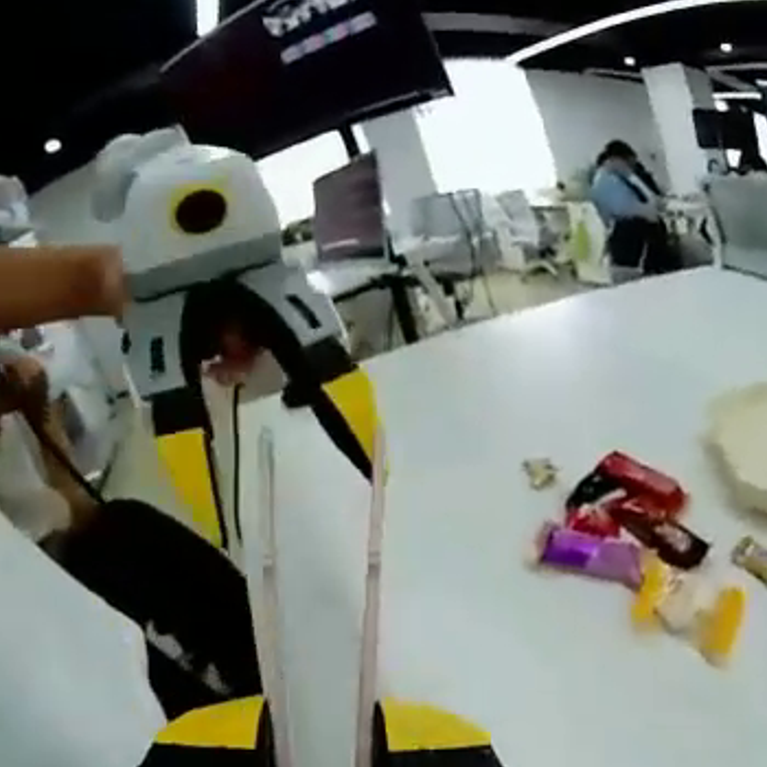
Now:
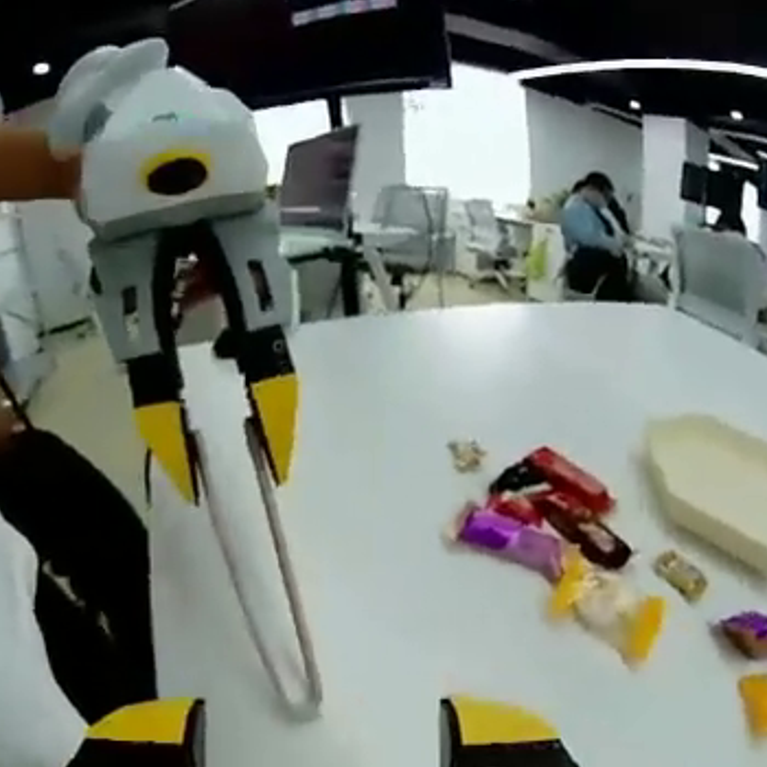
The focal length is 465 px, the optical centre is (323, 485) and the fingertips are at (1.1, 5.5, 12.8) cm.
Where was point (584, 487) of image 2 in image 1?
[656, 488]
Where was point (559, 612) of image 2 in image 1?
[643, 621]
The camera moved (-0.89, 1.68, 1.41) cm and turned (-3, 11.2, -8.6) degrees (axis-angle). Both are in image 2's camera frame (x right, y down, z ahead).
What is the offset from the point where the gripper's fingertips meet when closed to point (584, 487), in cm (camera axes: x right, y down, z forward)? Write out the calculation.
In image 1: (656, 488)
Lens distortion: too large to triangulate
Depth ≈ 31.2 cm
Right of the camera ≈ 19.7 cm
Down from the camera ≈ 0.1 cm
From the fingertips = (right, down, depth) − fingertips = (19.7, 0.1, 31.2) − (1.1, 5.5, 12.8) = (18.6, -5.4, 18.4) cm
If I closed now, would that point be between the fingertips? no
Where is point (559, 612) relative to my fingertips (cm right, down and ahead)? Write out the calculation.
In image 1: (643, 621)
Lens distortion: too large to triangulate
Depth ≈ 23.2 cm
Right of the camera ≈ 13.4 cm
Down from the camera ≈ 7.2 cm
From the fingertips = (right, down, depth) − fingertips = (13.4, 7.2, 23.2) − (1.1, 5.5, 12.8) = (12.3, 1.7, 10.4) cm
If I closed now, would that point be between the fingertips? no
